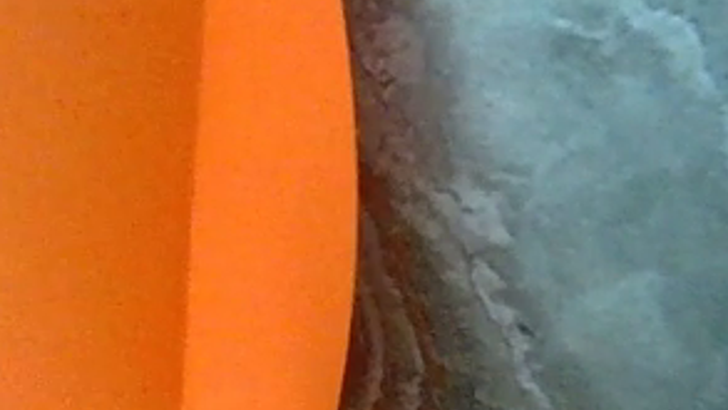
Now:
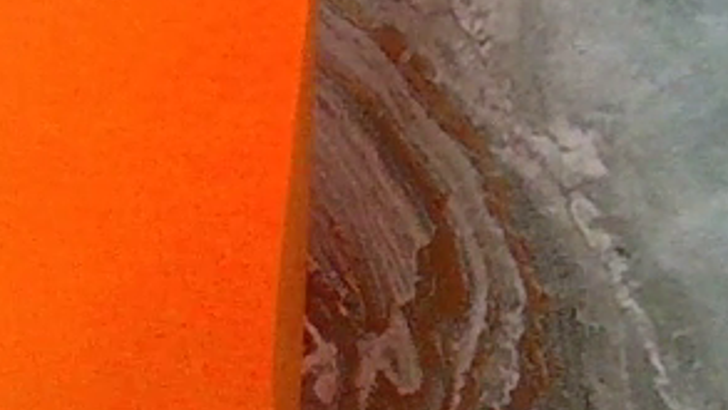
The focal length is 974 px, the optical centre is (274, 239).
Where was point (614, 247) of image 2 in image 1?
[517, 323]
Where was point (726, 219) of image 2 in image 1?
[636, 306]
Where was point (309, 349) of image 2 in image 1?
hidden
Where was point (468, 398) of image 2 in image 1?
out of view
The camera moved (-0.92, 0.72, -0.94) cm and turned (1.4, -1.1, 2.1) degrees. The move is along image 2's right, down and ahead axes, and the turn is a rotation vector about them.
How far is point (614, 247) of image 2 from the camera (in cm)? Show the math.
Same point in image 1: (517, 323)
Lens distortion: small
Without the rotation = (517, 323) rotated by (-1.4, 1.1, -2.1) degrees = (541, 338)
Disparity in y = 338 - 247 = 91 px
Pixels from centre = 338 - 239 = 99 px
Depth = (focal length * move down - pixels from centre * move ahead) / disparity = (974 * 0.72 - 99 * (-0.94)) / 91 = (701.28 - (-93.06)) / 91 = 794.34 / 91 = 8.7 cm
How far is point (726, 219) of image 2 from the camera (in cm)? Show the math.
Same point in image 1: (636, 306)
Lens distortion: small
Without the rotation = (636, 306) rotated by (-1.4, 1.1, -2.1) degrees = (661, 317)
Disparity in y = 317 - 219 = 98 px
Pixels from centre = 317 - 239 = 78 px
Depth = (focal length * move down - pixels from centre * move ahead) / disparity = (974 * 0.72 - 78 * (-0.94)) / 98 = (701.28 - (-73.32)) / 98 = 774.6 / 98 = 7.9 cm
